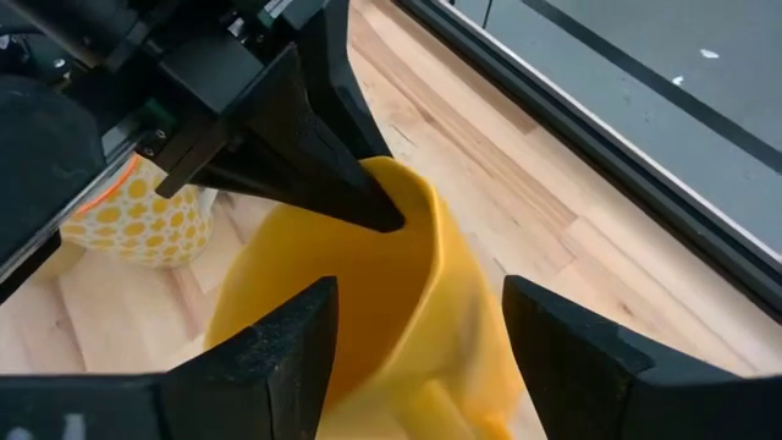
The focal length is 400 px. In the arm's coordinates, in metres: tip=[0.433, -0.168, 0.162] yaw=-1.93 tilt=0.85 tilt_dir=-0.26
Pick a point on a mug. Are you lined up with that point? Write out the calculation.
Mug: at (424, 384)
Going straight down, the gripper lands at: (427, 290)
Offset right in the picture ≈ -0.002 m
Offset up in the picture ≈ -0.024 m
Picture right, in the arm's axes = (cos(yaw), sin(yaw)) = (cos(-1.93), sin(-1.93)) = (-0.352, -0.936)
Picture up, in the arm's axes = (-sin(yaw), cos(yaw)) = (0.936, -0.352)
Move = offset right · picture right + offset up · picture up = -0.002 · (-0.352, -0.936) + (-0.024) · (0.936, -0.352) = (-0.022, 0.010) m
Target = tip + move = (0.433, -0.168) + (-0.022, 0.010) = (0.411, -0.158) m
Distance to move = √((-0.022)² + 0.010²) = 0.024 m
Lined up (within 0.02 m)? 0.024 ≥ 0.02, so no
